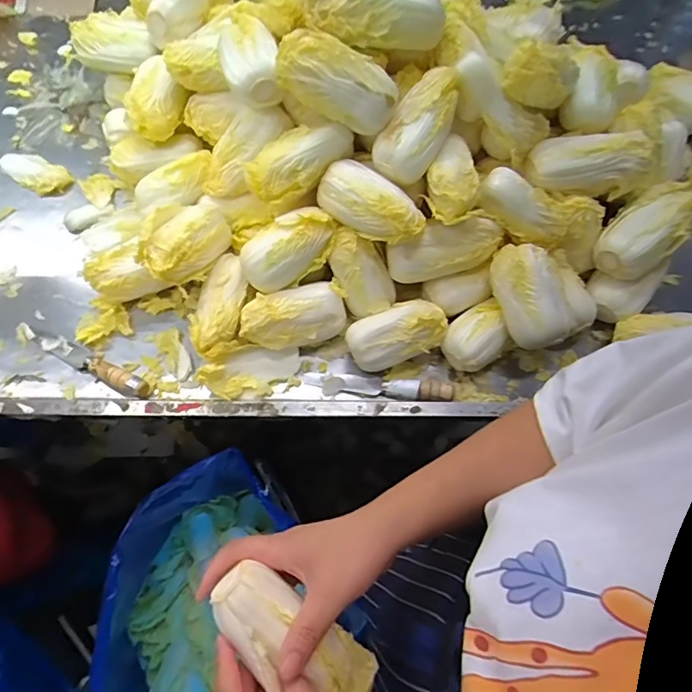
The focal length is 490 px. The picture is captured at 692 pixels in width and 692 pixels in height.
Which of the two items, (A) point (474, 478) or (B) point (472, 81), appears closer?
(A) point (474, 478)

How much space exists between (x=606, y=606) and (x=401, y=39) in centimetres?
61.5

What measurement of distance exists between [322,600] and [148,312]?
50.5cm

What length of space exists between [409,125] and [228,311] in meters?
0.32

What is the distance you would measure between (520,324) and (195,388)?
0.44m

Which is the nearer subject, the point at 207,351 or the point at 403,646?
the point at 403,646

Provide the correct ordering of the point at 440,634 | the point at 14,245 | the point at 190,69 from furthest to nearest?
the point at 14,245 → the point at 190,69 → the point at 440,634

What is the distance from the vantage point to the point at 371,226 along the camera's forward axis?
1.998ft

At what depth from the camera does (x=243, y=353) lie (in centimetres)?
66.5

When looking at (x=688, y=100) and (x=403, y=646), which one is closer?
(x=403, y=646)

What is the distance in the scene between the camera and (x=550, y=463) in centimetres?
39.3

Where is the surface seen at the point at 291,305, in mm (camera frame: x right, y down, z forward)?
(-71, -53, 640)

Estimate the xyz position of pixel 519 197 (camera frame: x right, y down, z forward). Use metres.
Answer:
(0.223, -0.190, 0.628)

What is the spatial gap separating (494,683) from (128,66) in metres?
0.86

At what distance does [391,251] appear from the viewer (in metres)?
0.64

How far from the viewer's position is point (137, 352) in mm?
690

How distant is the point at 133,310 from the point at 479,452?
1.760 ft

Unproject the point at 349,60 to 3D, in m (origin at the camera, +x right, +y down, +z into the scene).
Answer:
(0.003, -0.322, 0.553)

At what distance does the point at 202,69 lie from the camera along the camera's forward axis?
65.0 centimetres

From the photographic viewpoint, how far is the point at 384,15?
1.824ft

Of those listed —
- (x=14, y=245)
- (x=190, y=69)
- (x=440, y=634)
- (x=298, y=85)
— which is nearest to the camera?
(x=440, y=634)

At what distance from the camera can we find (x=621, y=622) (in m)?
0.24

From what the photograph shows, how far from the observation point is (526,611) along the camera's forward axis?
27.6cm
